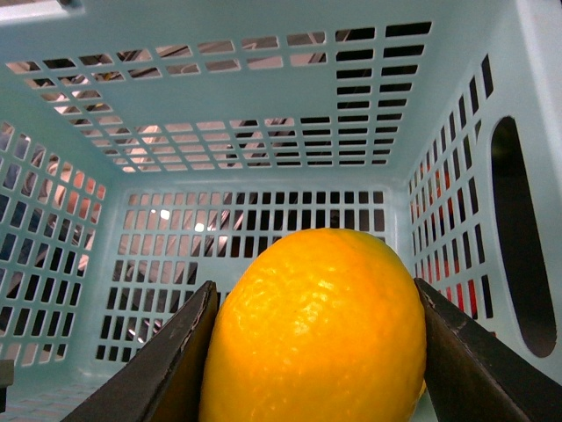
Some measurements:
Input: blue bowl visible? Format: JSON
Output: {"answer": false}
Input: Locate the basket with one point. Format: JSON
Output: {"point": [264, 105]}
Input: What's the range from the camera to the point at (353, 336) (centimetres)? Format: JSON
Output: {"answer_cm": 7.2}
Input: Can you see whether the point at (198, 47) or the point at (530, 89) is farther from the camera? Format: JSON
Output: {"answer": "point at (198, 47)"}
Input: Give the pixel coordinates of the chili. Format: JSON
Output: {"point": null}
